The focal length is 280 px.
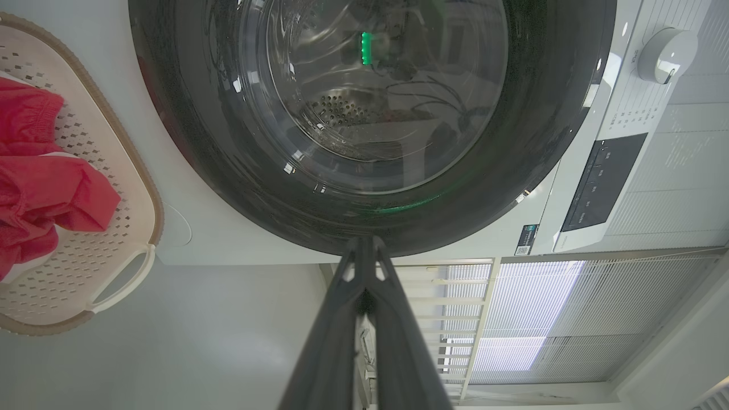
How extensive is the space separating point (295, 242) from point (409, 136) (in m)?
0.24

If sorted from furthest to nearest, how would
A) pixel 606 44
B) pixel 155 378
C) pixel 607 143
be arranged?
pixel 155 378 > pixel 607 143 > pixel 606 44

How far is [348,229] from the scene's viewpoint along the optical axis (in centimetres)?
42.9

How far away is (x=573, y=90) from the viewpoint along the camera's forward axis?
0.30 meters

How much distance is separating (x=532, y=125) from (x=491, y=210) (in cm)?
12.0

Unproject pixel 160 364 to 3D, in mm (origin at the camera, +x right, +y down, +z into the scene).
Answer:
(-459, 331, 593)

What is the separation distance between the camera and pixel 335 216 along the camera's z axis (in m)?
0.43

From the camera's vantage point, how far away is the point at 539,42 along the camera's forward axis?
302 mm

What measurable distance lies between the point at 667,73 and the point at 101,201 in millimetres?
762

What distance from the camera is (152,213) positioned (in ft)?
1.37

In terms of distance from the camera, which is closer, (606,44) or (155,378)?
(606,44)

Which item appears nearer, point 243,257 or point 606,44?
point 606,44

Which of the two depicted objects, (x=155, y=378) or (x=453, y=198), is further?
(x=155, y=378)

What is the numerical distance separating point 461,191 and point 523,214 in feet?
0.45

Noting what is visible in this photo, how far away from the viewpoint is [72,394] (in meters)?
0.41

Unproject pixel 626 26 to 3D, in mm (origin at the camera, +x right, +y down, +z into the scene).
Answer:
(321, -235, 316)

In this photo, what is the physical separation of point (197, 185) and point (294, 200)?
0.605 ft

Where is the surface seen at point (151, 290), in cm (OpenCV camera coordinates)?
(-46.4, 16.1, 58.0)

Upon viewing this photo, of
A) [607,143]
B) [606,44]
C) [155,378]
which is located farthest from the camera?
[155,378]

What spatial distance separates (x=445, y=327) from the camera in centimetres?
205.5

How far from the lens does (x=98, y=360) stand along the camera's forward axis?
0.46 meters

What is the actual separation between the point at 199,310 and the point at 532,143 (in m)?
0.84

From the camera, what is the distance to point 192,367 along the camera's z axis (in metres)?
0.69
